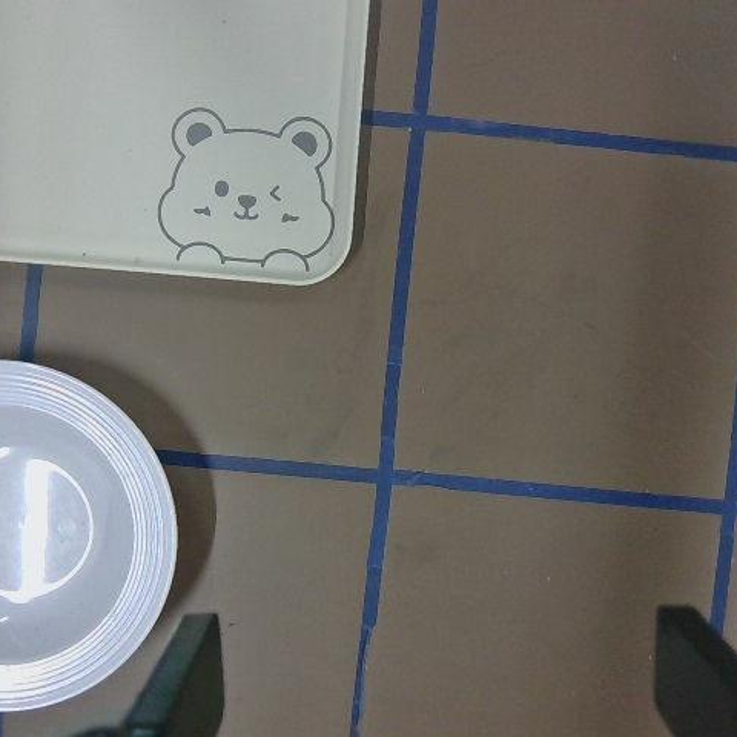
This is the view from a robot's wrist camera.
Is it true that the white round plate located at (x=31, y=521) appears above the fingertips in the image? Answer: yes
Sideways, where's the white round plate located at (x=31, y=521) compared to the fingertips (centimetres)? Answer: 24.7 left
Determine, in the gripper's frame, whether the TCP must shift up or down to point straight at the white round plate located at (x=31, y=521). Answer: down
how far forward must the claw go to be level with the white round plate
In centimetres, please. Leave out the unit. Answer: 31.0
